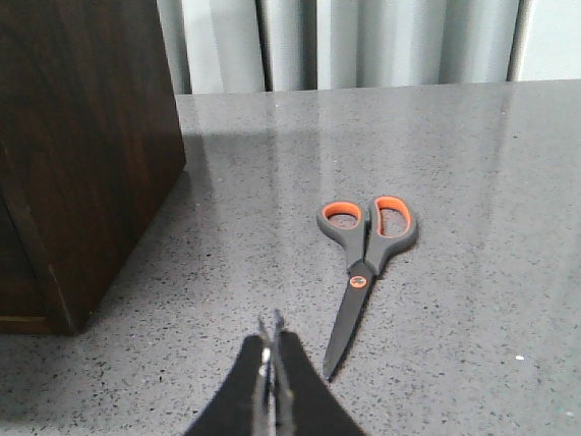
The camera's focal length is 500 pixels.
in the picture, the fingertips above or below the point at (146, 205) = below
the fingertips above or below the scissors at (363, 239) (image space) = below
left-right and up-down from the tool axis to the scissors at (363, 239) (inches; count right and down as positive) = (2.8, 2.5)
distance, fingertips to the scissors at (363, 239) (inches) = 10.4
